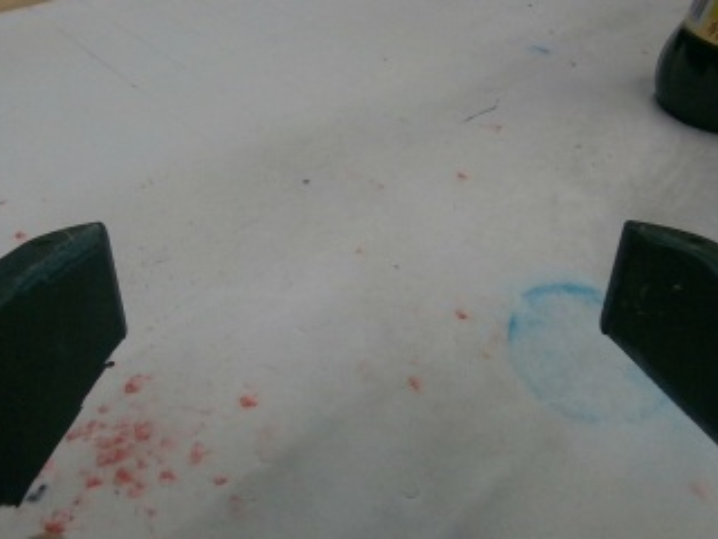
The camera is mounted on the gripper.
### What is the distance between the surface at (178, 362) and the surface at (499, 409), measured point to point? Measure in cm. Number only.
9.0

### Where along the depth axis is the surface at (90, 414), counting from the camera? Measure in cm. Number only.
12.4

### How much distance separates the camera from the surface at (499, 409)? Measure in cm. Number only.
13.0

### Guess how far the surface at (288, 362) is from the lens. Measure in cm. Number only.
13.7

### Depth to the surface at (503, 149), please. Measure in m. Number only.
0.216

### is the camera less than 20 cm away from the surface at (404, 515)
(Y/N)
Y

